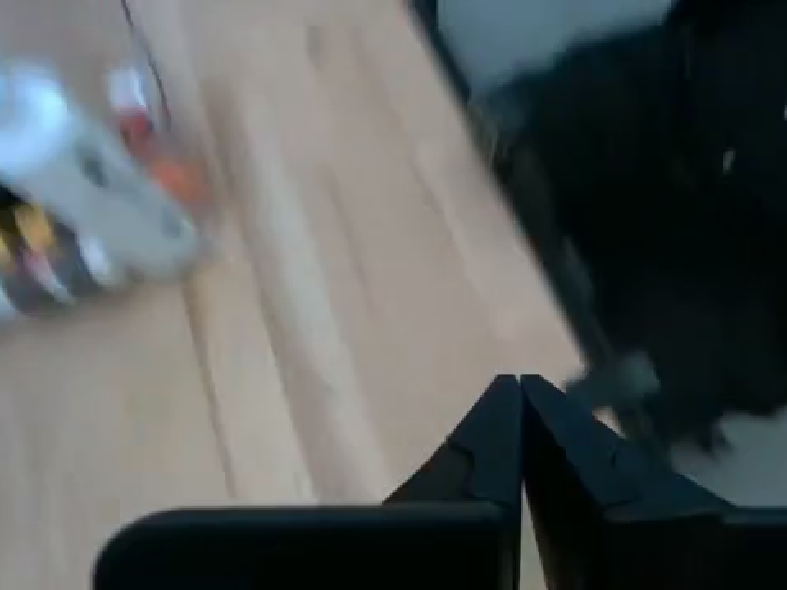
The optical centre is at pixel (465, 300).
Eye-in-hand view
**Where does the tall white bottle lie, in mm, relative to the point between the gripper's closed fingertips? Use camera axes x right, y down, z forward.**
(-200, -88, 123)

